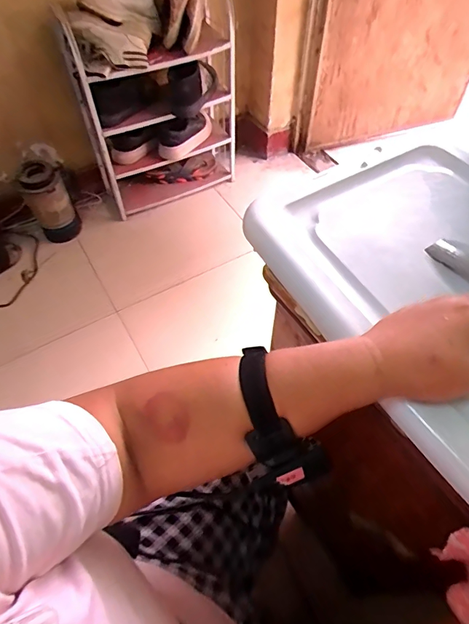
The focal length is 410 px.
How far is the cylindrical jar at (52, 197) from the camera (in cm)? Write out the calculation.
Endpoints: (31, 160), (66, 242)
Physical size ≈ 31.1 cm
Size in the image = √((66 − 31)² + (242 − 160)²) = 89 px
Distance from the camera = focal length × physical size ÷ size in the image = 410 × 31.1 ÷ 89 = 143.3 cm
